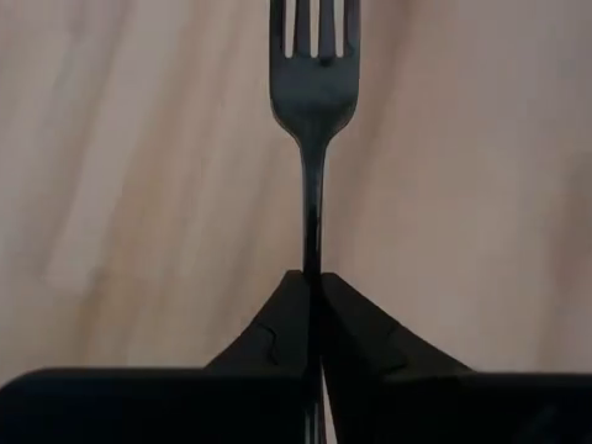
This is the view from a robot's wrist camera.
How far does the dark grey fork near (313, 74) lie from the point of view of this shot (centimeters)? 10.4 cm
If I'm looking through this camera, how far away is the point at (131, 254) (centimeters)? 18.8 cm
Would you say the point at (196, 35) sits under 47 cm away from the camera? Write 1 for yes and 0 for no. 1
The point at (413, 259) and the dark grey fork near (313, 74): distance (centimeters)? 12.9 cm
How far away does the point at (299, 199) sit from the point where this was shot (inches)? 7.9 in
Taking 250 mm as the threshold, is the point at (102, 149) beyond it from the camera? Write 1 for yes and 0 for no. 0
